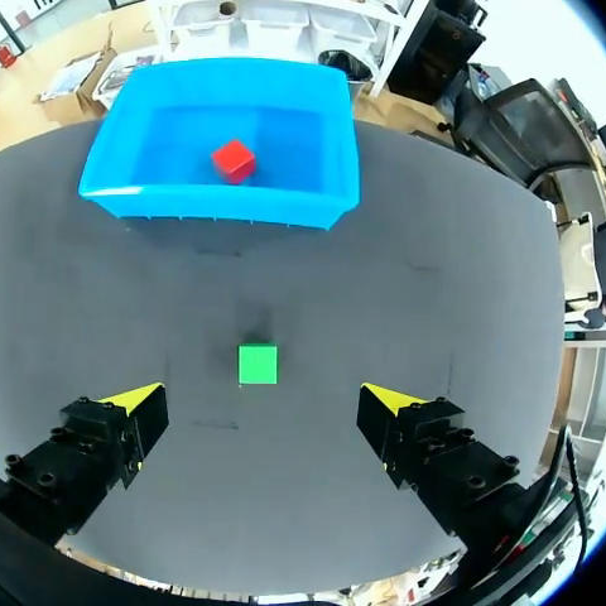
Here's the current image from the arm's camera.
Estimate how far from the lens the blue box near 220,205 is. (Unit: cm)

20.1 cm

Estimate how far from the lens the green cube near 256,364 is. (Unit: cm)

20.0 cm

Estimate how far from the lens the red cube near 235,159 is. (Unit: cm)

21.2 cm

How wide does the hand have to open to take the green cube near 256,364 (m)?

0.030 m

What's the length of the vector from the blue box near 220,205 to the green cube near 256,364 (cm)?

12.8 cm

